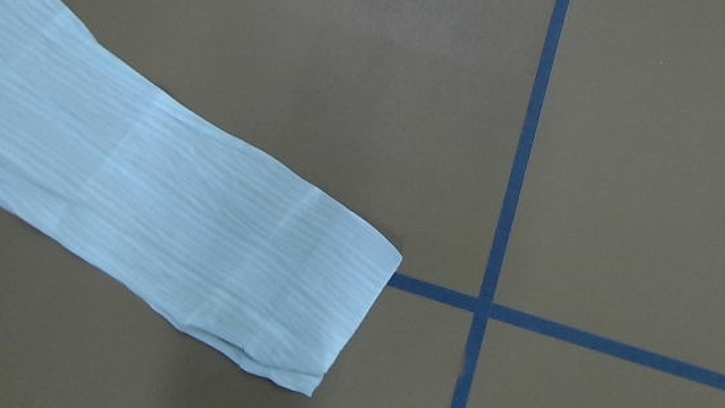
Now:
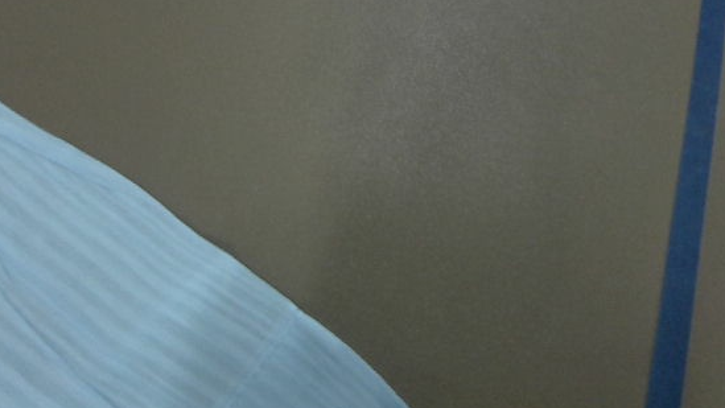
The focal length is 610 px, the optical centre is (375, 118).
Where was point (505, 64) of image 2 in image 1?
[440, 91]
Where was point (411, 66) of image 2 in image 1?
[394, 95]
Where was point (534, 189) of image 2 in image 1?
[450, 153]
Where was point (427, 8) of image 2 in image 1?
[402, 63]
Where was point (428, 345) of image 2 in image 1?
[402, 222]
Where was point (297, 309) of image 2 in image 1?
[347, 209]
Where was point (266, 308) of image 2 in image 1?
[333, 208]
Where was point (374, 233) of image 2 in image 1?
[378, 175]
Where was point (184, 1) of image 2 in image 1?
[282, 65]
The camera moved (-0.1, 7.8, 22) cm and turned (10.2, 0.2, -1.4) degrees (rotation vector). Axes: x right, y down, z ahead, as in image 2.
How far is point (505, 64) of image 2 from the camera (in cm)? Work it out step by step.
Same point in image 1: (440, 91)
Lens distortion: small
Corrected for the turn = (440, 91) rotated by (-10.2, -0.2, 1.4) degrees = (438, 202)
Shift in y = 202 - 64 = 138 px
Pixels from centre = 202 - 118 = 84 px
Depth = (focal length * move down - pixels from centre * move ahead) / shift = (610 * 7.8 - 84 * 22) / 138 = (4758 - 1848) / 138 = 2910 / 138 = 21.1 cm
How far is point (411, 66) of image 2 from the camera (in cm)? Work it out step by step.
Same point in image 1: (394, 95)
Lens distortion: small
Corrected for the turn = (394, 95) rotated by (-10.2, -0.2, 1.4) degrees = (391, 205)
Shift in y = 205 - 66 = 139 px
Pixels from centre = 205 - 118 = 87 px
Depth = (focal length * move down - pixels from centre * move ahead) / shift = (610 * 7.8 - 87 * 22) / 139 = (4758 - 1914) / 139 = 2844 / 139 = 20.5 cm
